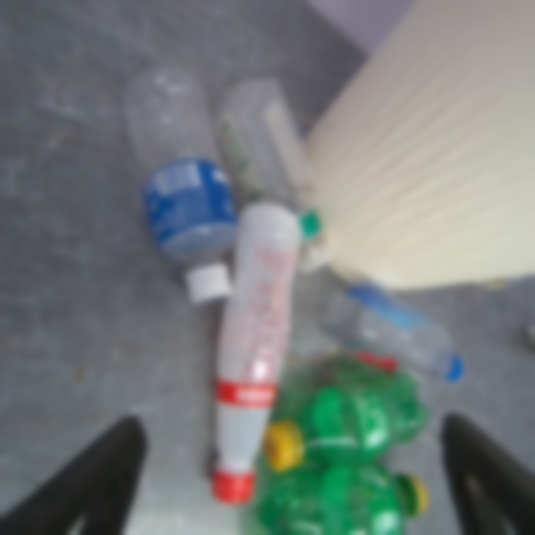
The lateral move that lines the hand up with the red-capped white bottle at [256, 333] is 2.0 centimetres left.
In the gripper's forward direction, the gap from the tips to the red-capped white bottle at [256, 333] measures 11.4 centimetres.
